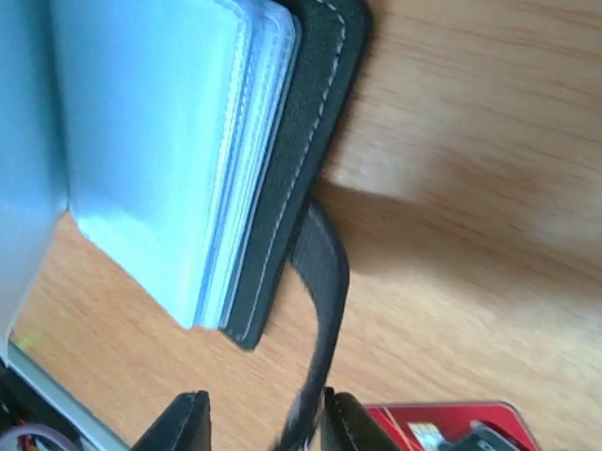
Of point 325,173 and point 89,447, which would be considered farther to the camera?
point 89,447

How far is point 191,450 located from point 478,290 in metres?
0.060

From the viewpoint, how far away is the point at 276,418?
0.172 m

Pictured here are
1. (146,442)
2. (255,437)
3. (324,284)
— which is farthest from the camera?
(255,437)

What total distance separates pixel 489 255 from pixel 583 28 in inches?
1.58

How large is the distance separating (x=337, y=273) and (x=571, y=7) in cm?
6.4

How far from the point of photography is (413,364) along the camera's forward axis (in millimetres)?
120

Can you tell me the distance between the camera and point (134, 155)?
119 millimetres

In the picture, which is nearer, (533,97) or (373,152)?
(533,97)

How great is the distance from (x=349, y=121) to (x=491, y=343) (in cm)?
5.3

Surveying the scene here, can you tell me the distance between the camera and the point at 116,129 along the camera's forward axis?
0.387 feet

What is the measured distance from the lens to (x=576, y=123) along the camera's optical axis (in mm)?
76

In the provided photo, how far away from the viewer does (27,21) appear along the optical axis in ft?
0.338

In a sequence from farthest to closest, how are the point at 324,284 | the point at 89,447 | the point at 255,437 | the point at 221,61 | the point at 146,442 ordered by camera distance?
the point at 89,447 → the point at 255,437 → the point at 324,284 → the point at 221,61 → the point at 146,442

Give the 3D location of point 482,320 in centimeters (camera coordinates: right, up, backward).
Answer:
(3.6, -1.9, -10.3)

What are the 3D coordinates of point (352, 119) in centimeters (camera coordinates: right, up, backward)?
(1.0, 2.0, -9.7)

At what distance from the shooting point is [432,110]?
0.088 metres

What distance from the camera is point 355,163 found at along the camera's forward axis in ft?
0.334

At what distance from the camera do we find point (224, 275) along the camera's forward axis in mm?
129

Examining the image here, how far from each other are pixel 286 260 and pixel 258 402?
0.244 feet

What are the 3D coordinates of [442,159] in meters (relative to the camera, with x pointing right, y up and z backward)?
(0.025, 0.012, -0.091)

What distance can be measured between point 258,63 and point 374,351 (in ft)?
0.243

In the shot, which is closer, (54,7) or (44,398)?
(54,7)
